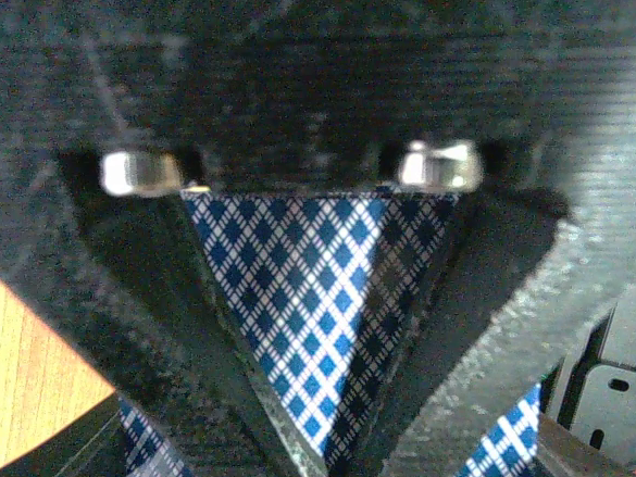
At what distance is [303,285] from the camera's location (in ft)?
0.201

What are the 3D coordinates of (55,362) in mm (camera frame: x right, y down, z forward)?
(-174, 83, 277)

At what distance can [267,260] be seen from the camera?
0.202 feet

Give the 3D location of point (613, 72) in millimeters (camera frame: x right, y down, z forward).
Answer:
(19, -10, 27)

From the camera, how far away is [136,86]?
27 mm

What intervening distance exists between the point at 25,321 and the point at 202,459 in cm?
29.2

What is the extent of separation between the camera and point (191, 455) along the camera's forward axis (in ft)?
0.167

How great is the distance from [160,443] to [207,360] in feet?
0.106

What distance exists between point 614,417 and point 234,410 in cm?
26.8

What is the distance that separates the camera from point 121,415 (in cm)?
7.0

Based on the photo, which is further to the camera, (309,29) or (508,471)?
(508,471)

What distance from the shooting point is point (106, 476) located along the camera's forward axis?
0.201 ft

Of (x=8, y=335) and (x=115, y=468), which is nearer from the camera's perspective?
(x=115, y=468)

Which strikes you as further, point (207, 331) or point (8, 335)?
point (8, 335)

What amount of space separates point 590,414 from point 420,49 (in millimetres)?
279

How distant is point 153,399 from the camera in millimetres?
44

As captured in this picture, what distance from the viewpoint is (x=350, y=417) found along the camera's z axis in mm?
65

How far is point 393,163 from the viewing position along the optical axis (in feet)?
0.112

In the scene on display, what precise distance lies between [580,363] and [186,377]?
0.274 m

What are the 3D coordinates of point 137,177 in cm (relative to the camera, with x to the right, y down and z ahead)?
(-1.4, -0.5, 3.2)

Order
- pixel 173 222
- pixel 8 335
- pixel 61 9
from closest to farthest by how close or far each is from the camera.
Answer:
1. pixel 61 9
2. pixel 173 222
3. pixel 8 335

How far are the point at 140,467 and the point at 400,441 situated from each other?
45 mm

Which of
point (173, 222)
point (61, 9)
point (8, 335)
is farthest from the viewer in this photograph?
point (8, 335)
